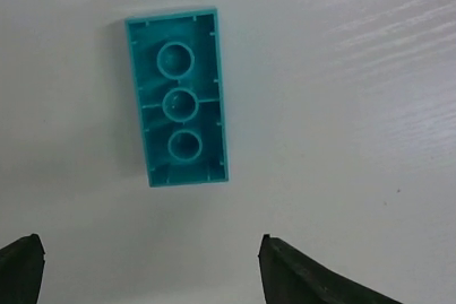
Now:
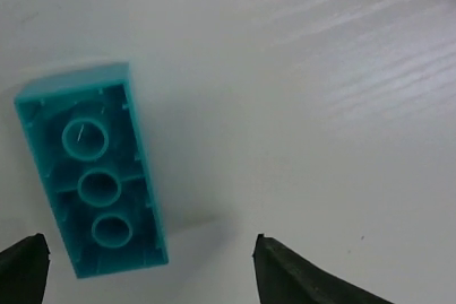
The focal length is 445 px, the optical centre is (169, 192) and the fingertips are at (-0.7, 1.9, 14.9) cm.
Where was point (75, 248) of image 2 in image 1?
[152, 157]
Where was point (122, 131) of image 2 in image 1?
[207, 56]
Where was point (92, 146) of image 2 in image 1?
[180, 66]
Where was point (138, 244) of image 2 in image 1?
[204, 161]
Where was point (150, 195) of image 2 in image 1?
[222, 116]
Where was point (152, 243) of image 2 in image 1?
[216, 160]
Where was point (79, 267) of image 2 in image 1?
[153, 176]
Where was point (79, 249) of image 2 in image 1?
[156, 159]
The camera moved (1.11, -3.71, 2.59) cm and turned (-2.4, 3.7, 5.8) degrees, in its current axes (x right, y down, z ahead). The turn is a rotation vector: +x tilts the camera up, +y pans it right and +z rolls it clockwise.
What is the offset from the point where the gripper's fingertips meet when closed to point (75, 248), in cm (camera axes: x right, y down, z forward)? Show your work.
Same point in image 1: (152, 157)
Lens distortion: small
Corrected for the turn = (152, 157) rotated by (2.4, -3.7, -5.8) degrees = (119, 141)
Shift in y = 141 - 248 = -107 px
Pixels from centre = 141 - 192 = -51 px
Depth = (focal length * move down - pixels from centre * move ahead) / shift = (445 * (-3.71) - (-51) * 2.59) / (-107) = (-1650.95 - (-132.09)) / (-107) = -1518.86 / (-107) = 14.2 cm
Right of the camera = (x - centre x) * depth / focal length = (75 - 169) * 14.2 / 445 = -3.0 cm
Down from the camera = (y - centre y) * depth / focal length = (248 - 192) * 14.2 / 445 = 1.8 cm
Offset = (right, down, depth) - fingertips = (-3.0, 1.8, 14.2) - (-0.7, 1.9, 14.9) = (-2.3, -0.1, -0.7) cm
Between the fingers? maybe
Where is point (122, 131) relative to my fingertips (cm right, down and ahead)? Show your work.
Same point in image 1: (207, 56)
Lens distortion: small
Corrected for the turn = (207, 56) rotated by (2.4, -3.7, -5.8) degrees = (164, 34)
Shift in y = 34 - 131 = -97 px
Pixels from centre = 34 - 192 = -158 px
Depth = (focal length * move down - pixels from centre * move ahead) / shift = (445 * (-3.71) - (-158) * 2.59) / (-97) = (-1650.95 - (-409.22)) / (-97) = -1241.73 / (-97) = 12.8 cm
Right of the camera = (x - centre x) * depth / focal length = (122 - 169) * 12.8 / 445 = -1.4 cm
Down from the camera = (y - centre y) * depth / focal length = (131 - 192) * 12.8 / 445 = -1.8 cm
Offset = (right, down, depth) - fingertips = (-1.4, -1.8, 12.8) - (-0.7, 1.9, 14.9) = (-0.7, -3.7, -2.1) cm
Between the fingers? no
